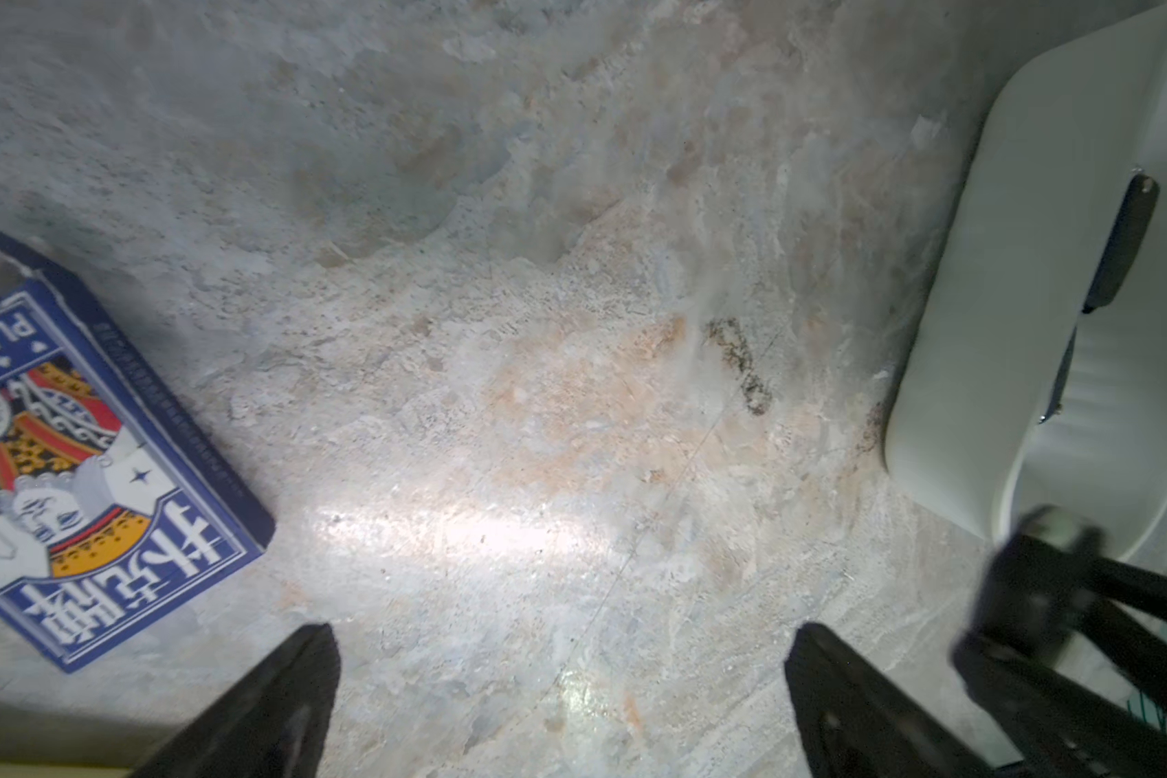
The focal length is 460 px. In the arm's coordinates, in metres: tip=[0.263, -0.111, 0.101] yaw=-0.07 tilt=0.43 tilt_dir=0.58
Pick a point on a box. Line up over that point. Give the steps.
Box: at (78, 502)
Going straight down, the gripper lands at: (477, 469)
Error right in the image: about -0.110 m
Error up in the image: about 0.014 m, ignoring height (the point only appears below the landing spot because of the viewpoint)
Image right, in the arm's axes = (cos(yaw), sin(yaw)) = (cos(-0.07), sin(-0.07)) = (0.998, -0.070)
Image up, in the arm's axes = (-sin(yaw), cos(yaw)) = (0.070, 0.998)
Move = error right * image right + error up * image up = -0.110 * (0.998, -0.070) + 0.014 * (0.070, 0.998) = (-0.109, 0.022) m
Target = tip + move = (0.263, -0.111) + (-0.109, 0.022) = (0.154, -0.089) m
Length of the move = sqrt((-0.109)^2 + 0.022^2) = 0.111 m
Lined up already (within 0.02 m)? 0.111 >= 0.02, so no
